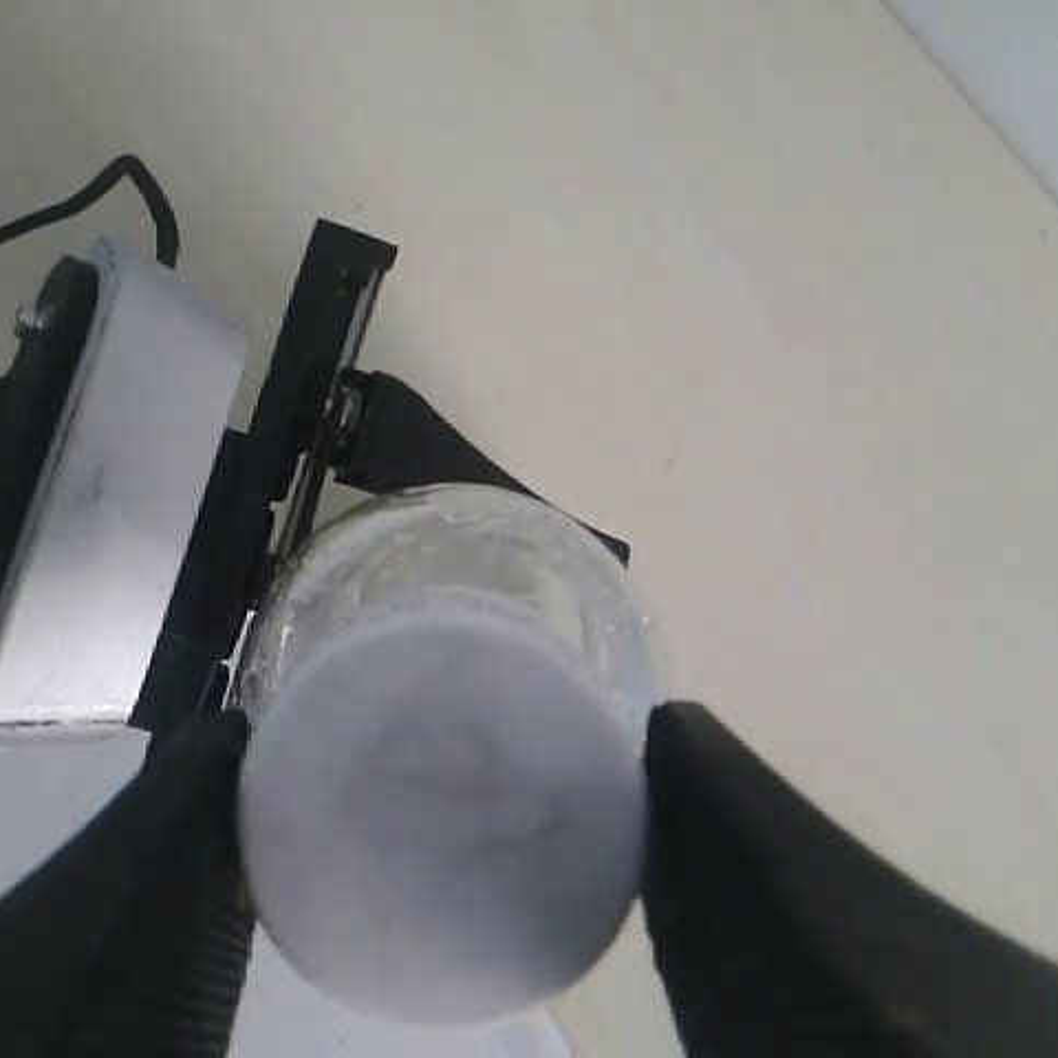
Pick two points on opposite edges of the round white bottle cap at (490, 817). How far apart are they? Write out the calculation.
True size ~ 3.8 cm
Opposite edges: (241, 817), (644, 817)
Size in the image = 644 - 241 = 403 px
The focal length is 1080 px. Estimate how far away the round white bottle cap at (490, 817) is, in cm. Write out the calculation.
Distance = focal length * true size / size in the image = 1080 * 3.8 / 403 = 10.2 cm
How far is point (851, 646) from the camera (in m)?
0.345
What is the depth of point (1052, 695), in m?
0.349
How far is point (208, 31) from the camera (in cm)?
37.9
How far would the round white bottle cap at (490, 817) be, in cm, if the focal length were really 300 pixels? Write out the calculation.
Distance = focal length * true size / size in the image = 300 * 3.8 / 403 = 2.8 cm
